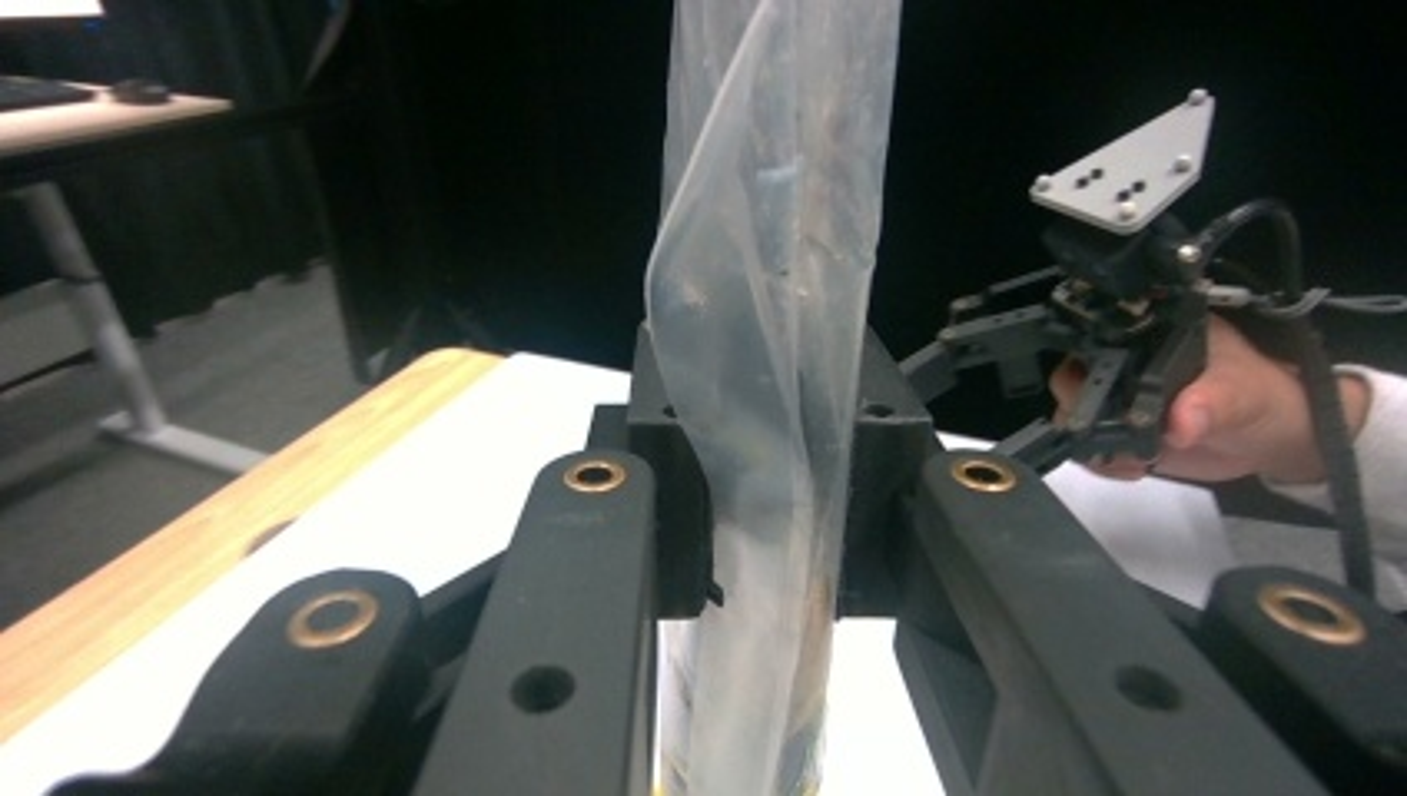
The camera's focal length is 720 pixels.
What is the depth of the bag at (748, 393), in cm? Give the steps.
True size: about 2.3 cm
Opposite edges: (663, 384), (858, 405)
Size in pixels = sqrt((858 - 663)^2 + (405 - 384)^2) = 196 px
Distance from the camera = focal length * true size / size in pixels = 720 * 2.3 / 196 = 8.4 cm
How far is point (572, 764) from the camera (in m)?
0.046
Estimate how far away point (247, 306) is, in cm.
225.7
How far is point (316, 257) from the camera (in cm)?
247.9
